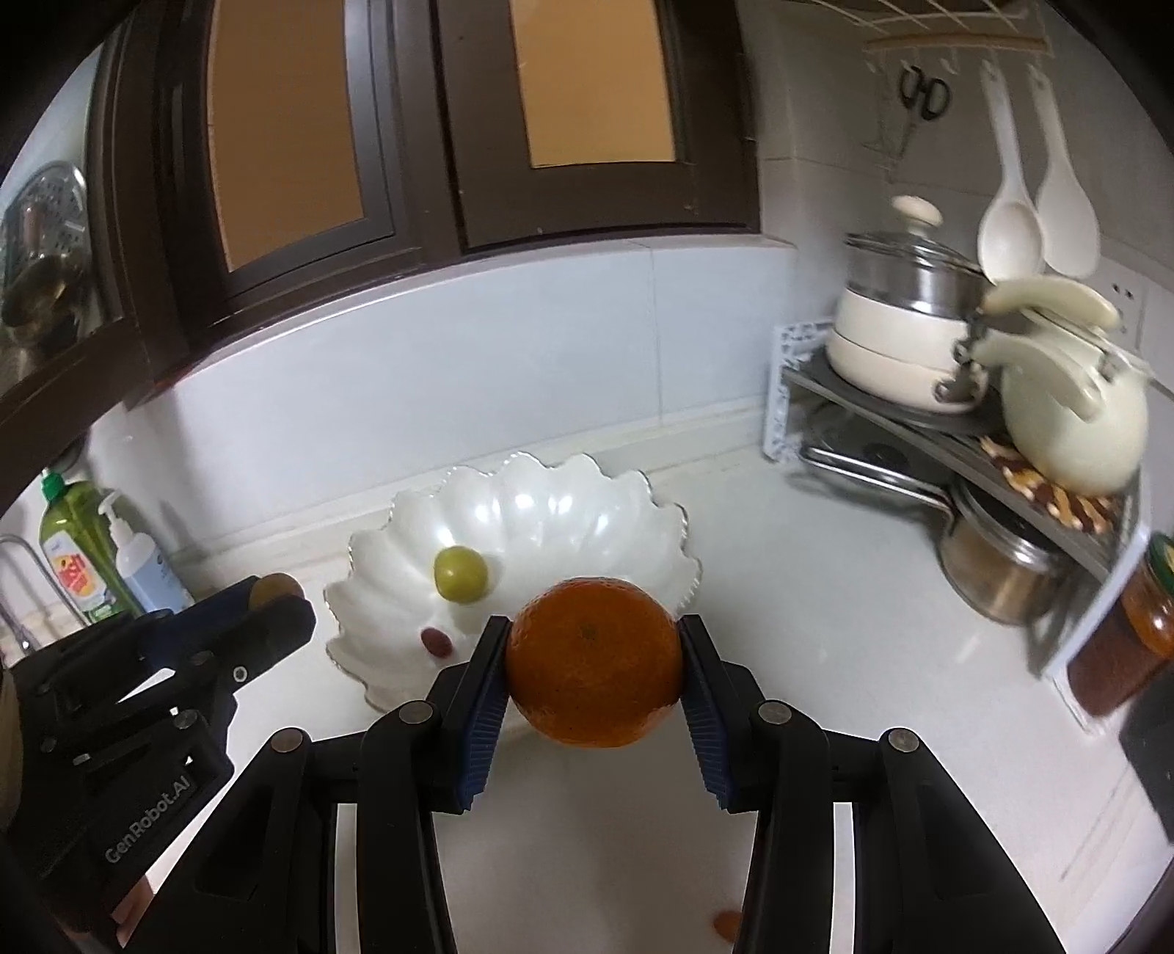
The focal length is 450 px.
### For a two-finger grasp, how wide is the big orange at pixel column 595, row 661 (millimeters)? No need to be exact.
41 mm

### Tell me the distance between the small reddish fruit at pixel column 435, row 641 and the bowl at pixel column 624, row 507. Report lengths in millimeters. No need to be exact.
193 mm

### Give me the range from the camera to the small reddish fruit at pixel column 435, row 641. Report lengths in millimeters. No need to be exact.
322 mm

